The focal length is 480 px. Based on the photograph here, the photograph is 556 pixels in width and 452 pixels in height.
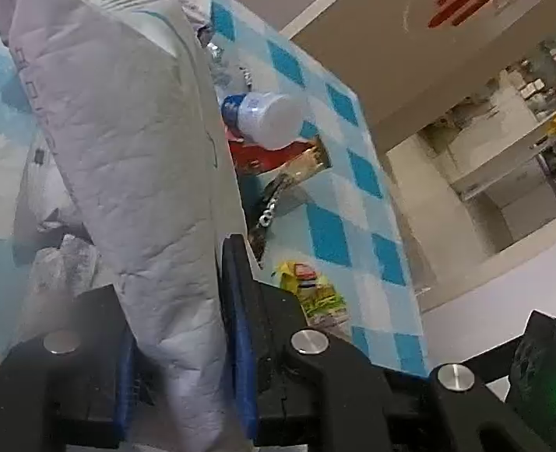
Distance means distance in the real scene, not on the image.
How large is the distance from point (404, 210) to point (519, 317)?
160.4 centimetres

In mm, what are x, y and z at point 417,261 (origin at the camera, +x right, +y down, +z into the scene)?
(784, 221, 2624)

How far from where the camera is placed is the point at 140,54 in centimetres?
7.7

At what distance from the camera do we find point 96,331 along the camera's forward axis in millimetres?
88

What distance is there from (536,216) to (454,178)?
1.21m

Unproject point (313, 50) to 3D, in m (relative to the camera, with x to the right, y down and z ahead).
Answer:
(0.113, -0.500, 1.321)

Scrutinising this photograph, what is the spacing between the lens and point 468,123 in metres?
3.90

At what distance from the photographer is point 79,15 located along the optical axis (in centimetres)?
7.0

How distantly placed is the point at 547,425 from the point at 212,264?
16.1cm

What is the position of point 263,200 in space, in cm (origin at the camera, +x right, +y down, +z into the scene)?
(-1.0, -1.9, 34.9)

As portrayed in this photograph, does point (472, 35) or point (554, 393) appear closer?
point (554, 393)

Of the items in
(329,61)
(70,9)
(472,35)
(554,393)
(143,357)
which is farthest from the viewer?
(472,35)

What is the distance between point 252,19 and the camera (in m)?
0.53

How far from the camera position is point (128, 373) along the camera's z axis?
0.263 feet

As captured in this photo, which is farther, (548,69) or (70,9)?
(548,69)

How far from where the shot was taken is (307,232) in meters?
0.41

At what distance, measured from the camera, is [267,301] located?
0.337 feet

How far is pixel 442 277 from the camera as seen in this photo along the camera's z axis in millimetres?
2933

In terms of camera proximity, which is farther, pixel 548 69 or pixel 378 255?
pixel 548 69

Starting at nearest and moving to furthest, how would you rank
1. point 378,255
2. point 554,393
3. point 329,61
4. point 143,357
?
point 143,357 → point 554,393 → point 378,255 → point 329,61

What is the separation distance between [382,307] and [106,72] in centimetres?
42.0

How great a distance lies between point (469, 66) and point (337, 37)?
78.2 centimetres

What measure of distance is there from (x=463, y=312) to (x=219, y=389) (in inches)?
57.20
